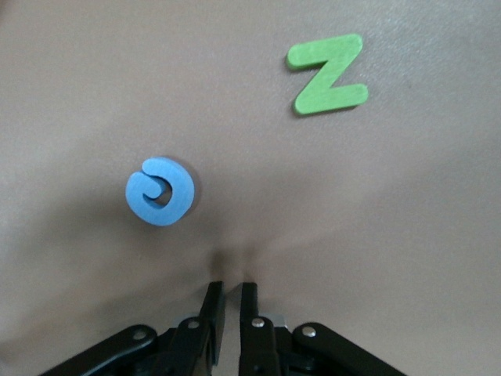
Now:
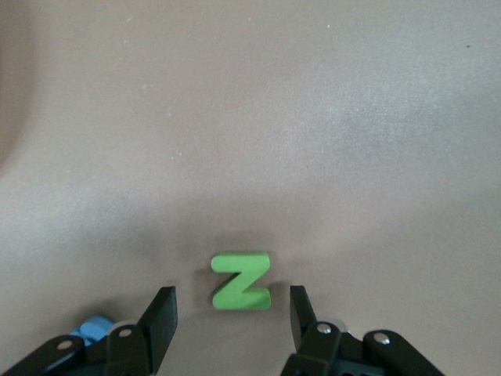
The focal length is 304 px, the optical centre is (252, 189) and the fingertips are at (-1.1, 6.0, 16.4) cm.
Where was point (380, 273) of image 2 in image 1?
out of view
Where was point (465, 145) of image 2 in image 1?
out of view
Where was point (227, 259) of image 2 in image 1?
[308, 47]
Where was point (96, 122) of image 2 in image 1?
out of view
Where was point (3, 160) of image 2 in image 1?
out of view
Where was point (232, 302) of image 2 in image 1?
[320, 101]
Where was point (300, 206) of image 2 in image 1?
out of view
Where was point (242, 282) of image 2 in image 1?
[329, 73]
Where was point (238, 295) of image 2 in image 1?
[326, 91]
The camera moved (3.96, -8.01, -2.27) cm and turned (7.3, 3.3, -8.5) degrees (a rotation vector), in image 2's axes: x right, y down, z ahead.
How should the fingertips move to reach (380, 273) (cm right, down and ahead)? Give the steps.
Match in image 1: out of view, so can't triangulate
Depth by eye ≈ 16.6 cm
Right of the camera ≈ 7.1 cm
Down from the camera ≈ 4.7 cm
Offset = (right, down, depth) - fingertips = (7.1, 4.7, 16.6) - (-1.1, 6.0, 16.4) = (8.2, -1.3, 0.2) cm
Would closing now pinch that exact spot? no
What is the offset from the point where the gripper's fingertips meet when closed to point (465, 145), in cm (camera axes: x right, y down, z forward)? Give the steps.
Match in image 1: out of view, so can't triangulate
Depth by eye ≈ 16.2 cm
Right of the camera ≈ 11.5 cm
Down from the camera ≈ -2.4 cm
Offset = (right, down, depth) - fingertips = (11.5, -2.4, 16.2) - (-1.1, 6.0, 16.4) = (12.6, -8.4, -0.2) cm
Would closing now pinch that exact spot? no
